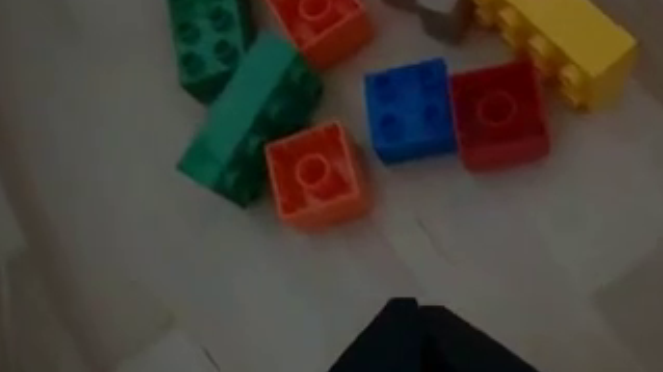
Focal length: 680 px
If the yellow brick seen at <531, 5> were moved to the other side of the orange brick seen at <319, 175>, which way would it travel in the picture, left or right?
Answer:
left
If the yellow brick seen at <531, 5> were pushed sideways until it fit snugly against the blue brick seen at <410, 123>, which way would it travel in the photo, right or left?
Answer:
left
